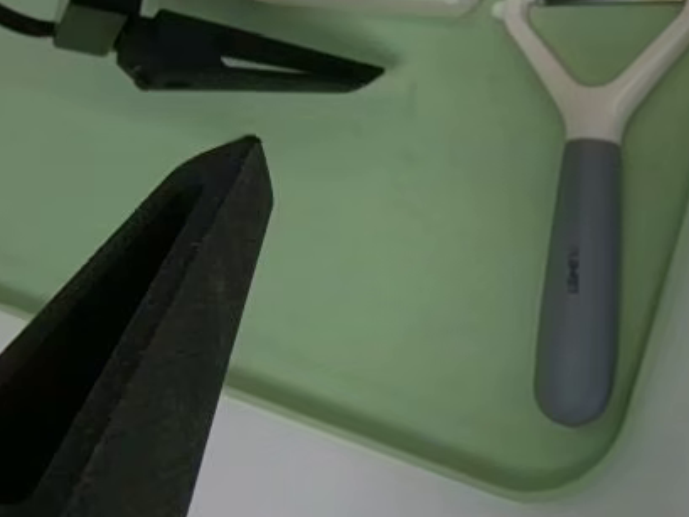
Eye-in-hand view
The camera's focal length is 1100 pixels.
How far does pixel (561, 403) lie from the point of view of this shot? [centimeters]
31.8
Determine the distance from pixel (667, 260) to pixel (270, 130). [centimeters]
14.8
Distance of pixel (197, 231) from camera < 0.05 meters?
Nope
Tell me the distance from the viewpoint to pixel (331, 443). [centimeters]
37.1
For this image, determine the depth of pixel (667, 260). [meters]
0.322
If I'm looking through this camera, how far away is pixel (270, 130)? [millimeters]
393
